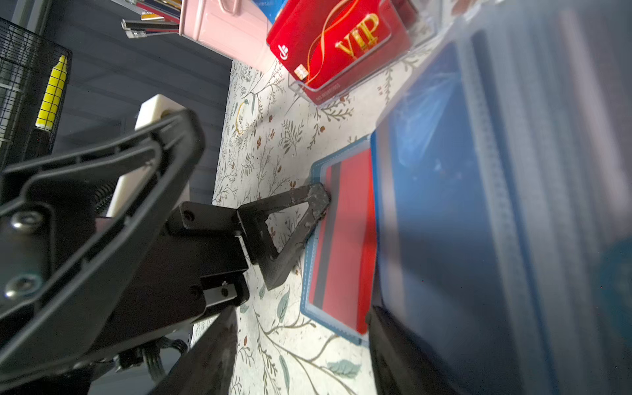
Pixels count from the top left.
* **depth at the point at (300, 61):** 16 cm
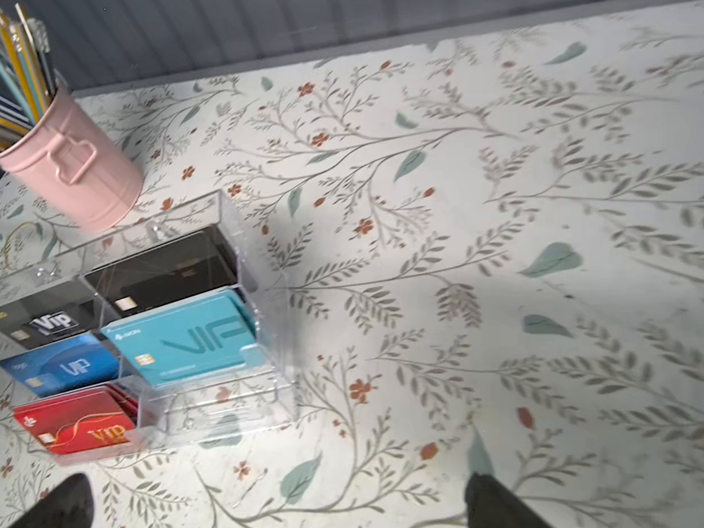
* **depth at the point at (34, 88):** 28 cm
